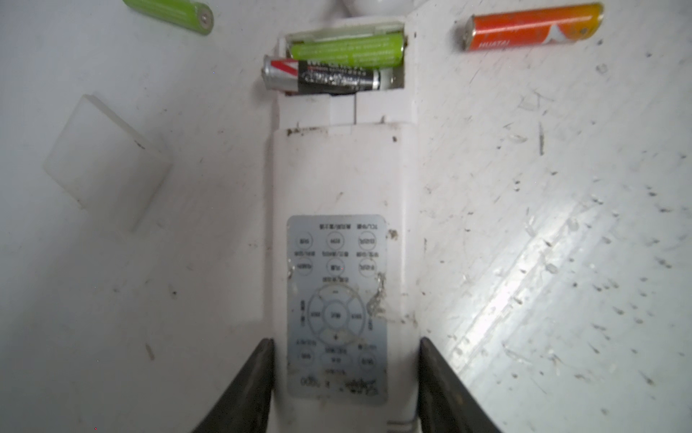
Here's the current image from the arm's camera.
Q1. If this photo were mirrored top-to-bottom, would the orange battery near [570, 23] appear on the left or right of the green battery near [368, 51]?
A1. Right

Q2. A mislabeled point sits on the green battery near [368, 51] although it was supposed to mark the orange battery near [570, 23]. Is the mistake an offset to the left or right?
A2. Left

